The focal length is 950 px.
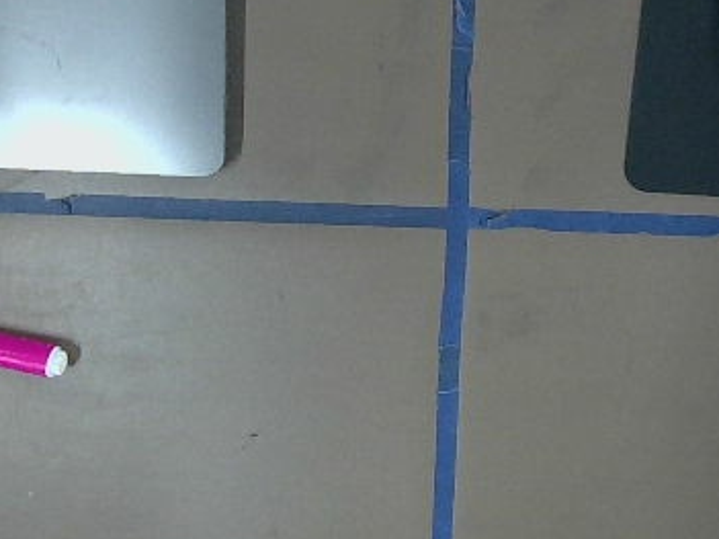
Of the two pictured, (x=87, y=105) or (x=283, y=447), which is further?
(x=283, y=447)

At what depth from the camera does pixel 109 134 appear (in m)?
0.436

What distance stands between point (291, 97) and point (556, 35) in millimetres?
122

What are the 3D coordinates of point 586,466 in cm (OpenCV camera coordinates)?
(11.1, 9.6, 46.0)

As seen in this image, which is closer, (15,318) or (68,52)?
(68,52)

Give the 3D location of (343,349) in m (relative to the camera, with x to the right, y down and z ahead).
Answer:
(-0.008, 0.038, 0.455)

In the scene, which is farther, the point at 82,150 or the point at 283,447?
the point at 283,447

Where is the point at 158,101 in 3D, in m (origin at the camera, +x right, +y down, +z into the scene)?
(-0.089, -0.075, 0.432)

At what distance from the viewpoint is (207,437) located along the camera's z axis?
18.45 inches

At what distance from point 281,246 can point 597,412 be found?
171 mm

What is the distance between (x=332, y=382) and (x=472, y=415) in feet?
0.226

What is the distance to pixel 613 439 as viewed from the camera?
45.7cm

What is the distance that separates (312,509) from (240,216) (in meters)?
0.149

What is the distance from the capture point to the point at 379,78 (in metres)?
0.429

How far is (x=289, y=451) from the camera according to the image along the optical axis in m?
0.468

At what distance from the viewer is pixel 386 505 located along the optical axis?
47.0cm

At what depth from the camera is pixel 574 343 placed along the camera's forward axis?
44.8 cm

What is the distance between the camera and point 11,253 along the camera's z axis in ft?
1.496

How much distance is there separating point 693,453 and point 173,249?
0.268 m

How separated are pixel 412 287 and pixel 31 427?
197mm

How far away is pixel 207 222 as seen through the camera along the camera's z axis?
447 millimetres
